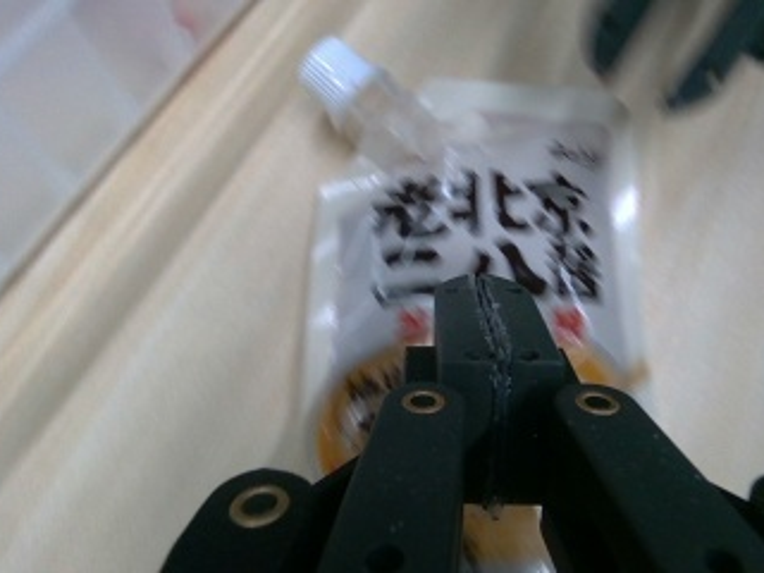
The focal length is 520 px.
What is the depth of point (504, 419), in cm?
7.5
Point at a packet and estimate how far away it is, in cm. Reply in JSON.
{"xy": [514, 208], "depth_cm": 12.9}
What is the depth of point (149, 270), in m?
0.138
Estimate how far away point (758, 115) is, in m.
0.178
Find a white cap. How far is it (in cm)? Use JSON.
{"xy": [335, 72], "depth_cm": 13.9}
